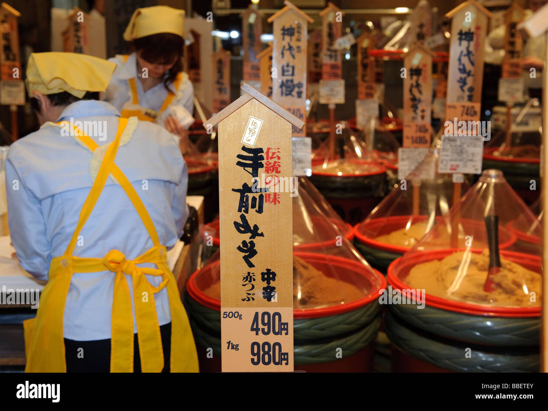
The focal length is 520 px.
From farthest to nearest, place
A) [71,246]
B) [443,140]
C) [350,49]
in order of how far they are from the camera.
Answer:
[350,49]
[443,140]
[71,246]

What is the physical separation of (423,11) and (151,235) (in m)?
4.69

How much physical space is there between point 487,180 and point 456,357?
105cm

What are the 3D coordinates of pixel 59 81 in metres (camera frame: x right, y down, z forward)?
(-0.78, -0.45, 1.90)

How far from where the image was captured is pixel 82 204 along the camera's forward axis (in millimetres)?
1791

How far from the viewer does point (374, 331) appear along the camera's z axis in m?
2.15

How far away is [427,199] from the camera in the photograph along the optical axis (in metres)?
3.47

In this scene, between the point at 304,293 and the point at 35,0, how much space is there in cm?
624

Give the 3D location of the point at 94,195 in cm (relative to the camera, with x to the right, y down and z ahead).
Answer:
(-61, -3, 179)

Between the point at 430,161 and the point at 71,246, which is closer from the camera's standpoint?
the point at 71,246

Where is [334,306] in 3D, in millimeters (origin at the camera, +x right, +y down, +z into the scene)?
(230, 387, 2009)

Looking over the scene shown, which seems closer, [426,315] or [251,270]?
[251,270]

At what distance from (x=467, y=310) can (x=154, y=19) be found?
220 centimetres

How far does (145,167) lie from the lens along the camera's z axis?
190cm

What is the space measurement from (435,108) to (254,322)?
5300 millimetres

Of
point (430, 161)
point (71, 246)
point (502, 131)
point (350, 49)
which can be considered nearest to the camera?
point (71, 246)

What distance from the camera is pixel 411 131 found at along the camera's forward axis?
360 centimetres

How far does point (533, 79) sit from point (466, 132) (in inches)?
193

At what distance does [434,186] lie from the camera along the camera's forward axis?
343 cm

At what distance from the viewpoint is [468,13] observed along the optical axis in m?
3.00

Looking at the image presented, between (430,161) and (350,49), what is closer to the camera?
(430,161)

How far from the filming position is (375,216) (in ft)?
11.2

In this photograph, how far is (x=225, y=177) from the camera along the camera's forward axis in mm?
1351
